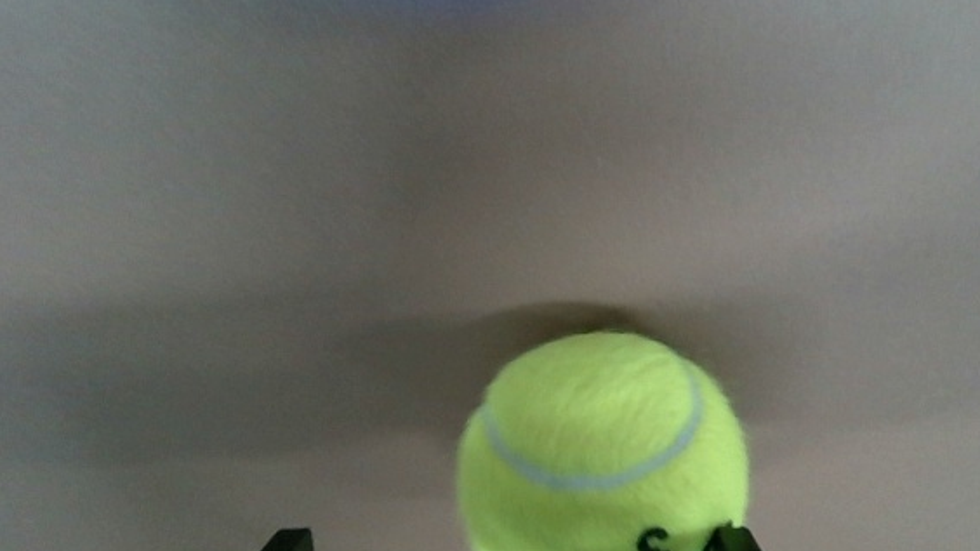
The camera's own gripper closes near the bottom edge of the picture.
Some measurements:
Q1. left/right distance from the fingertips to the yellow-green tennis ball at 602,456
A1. right by 0.019 metres

